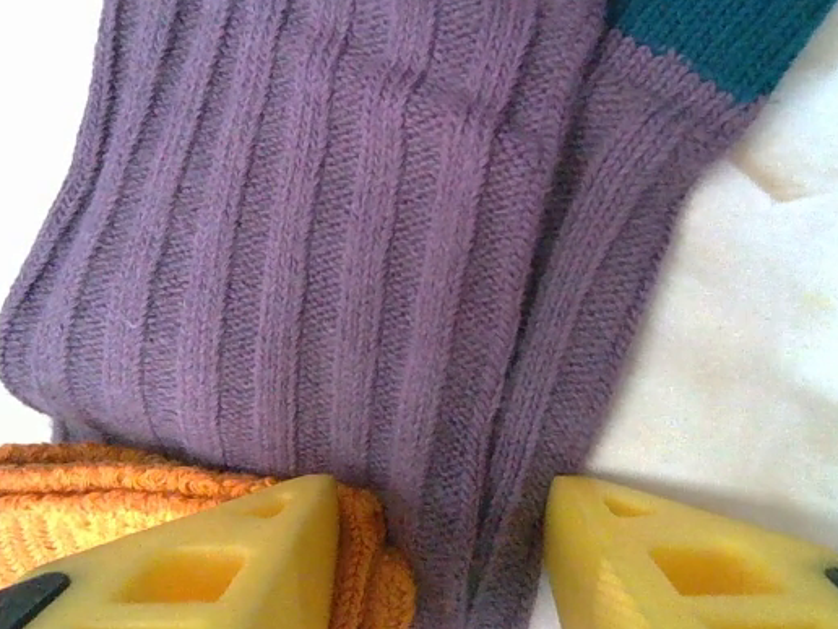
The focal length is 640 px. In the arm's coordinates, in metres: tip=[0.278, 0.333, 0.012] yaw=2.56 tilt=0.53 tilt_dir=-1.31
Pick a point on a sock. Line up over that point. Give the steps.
Sock: at (275, 275)
Where the gripper would land: (457, 506)
Gap right in the picture ≈ -0.023 m
Gap up in the picture ≈ 0.034 m
Picture right, in the arm's axes = (cos(yaw), sin(yaw)) = (cos(2.56), sin(2.56)) = (-0.836, 0.549)
Picture up, in the arm's axes = (-sin(yaw), cos(yaw)) = (-0.549, -0.836)
Move = gap right × picture right + gap up × picture up = -0.023 × (-0.836, 0.549) + 0.034 × (-0.549, -0.836) = (0.001, -0.041) m
New position = tip + move = (0.278, 0.333) + (0.001, -0.041) = (0.279, 0.292) m
Distance to move = √(0.001² + (-0.041)²) = 0.041 m
Lined up before the move (within 0.02 m)? 0.041 ≥ 0.02, so no
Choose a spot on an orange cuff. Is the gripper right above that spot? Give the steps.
Orange cuff: at (28, 506)
Where the gripper would land: (457, 506)
Gap right in the picture ≈ -0.057 m
Gap up in the picture ≈ 0.001 m
Picture right, in the arm's axes = (cos(yaw), sin(yaw)) = (cos(2.56), sin(2.56)) = (-0.836, 0.549)
Picture up, in the arm's axes = (-sin(yaw), cos(yaw)) = (-0.549, -0.836)
Move = gap right × picture right + gap up × picture up = -0.057 × (-0.836, 0.549) + 0.001 × (-0.549, -0.836) = (0.047, -0.032) m
New position = tip + move = (0.278, 0.333) + (0.047, -0.032) = (0.325, 0.301) m
Distance to move = √(0.047² + (-0.032)²) = 0.057 m
Lined up (within 0.02 m)? 0.057 ≥ 0.02, so no
